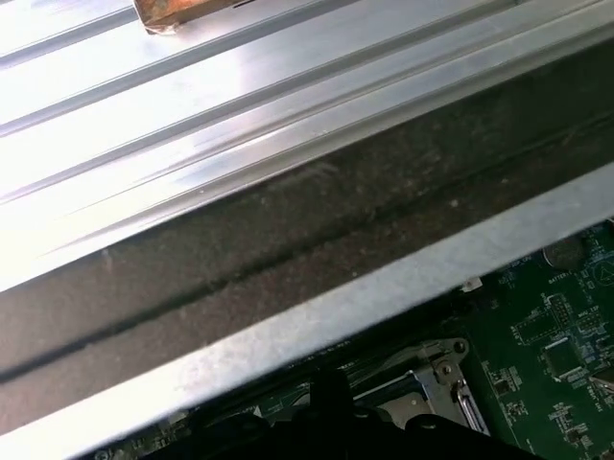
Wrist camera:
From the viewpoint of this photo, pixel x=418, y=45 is 0.227 m away.
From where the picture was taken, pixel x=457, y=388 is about 0.177 m away.
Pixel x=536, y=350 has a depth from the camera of 0.186 m.
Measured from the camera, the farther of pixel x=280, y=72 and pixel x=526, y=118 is pixel x=280, y=72.
